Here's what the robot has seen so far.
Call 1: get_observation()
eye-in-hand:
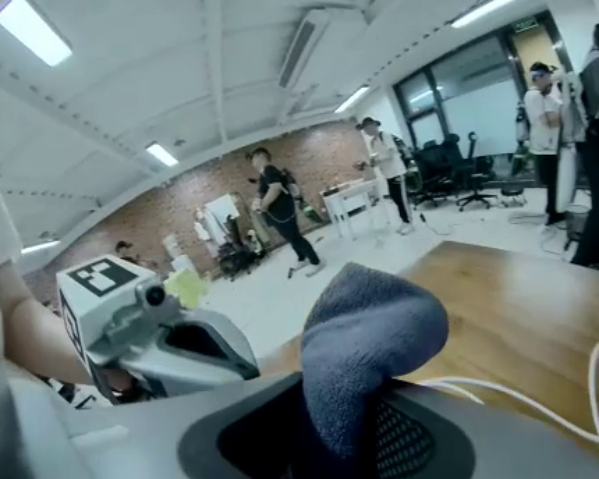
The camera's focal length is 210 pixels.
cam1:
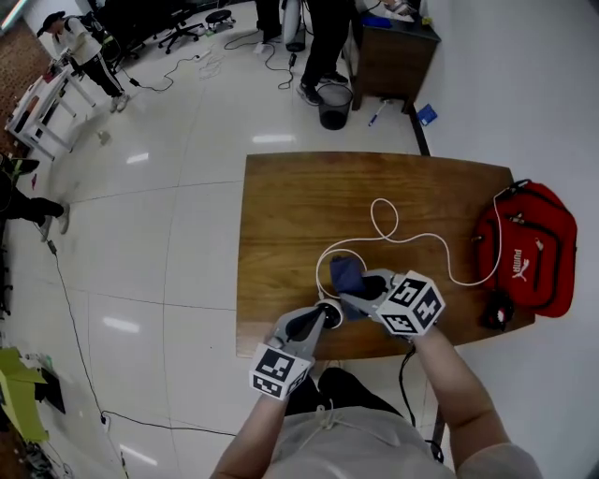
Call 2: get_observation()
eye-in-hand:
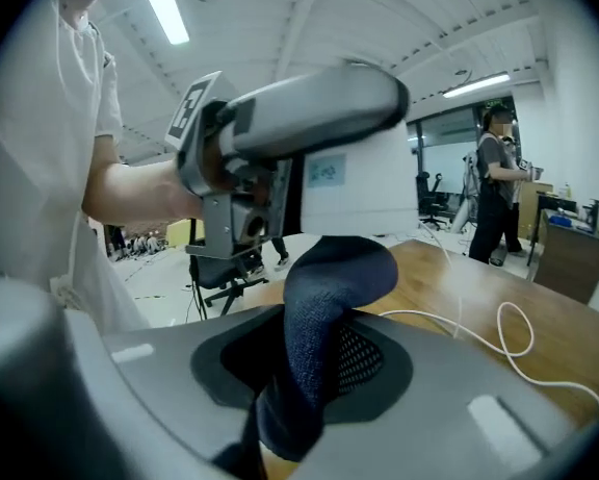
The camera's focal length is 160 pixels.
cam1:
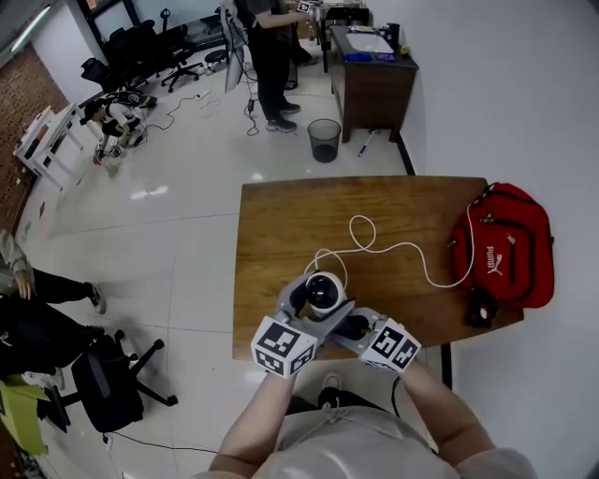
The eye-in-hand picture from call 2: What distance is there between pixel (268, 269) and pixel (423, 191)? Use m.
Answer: 3.24
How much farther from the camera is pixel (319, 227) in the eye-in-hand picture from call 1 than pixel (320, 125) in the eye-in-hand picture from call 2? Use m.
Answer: 5.21
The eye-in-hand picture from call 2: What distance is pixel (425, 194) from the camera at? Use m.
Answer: 2.53
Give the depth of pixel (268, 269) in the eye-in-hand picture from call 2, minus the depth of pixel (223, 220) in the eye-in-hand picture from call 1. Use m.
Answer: -2.47
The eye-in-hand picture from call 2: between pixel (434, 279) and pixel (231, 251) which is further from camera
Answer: pixel (434, 279)
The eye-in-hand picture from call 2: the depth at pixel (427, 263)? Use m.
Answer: 0.35
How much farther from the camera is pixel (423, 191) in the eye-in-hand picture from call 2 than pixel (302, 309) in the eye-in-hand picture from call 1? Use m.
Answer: 0.60
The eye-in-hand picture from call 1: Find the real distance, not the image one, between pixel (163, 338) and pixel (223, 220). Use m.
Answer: 4.70
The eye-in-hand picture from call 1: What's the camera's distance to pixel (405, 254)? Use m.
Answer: 2.11
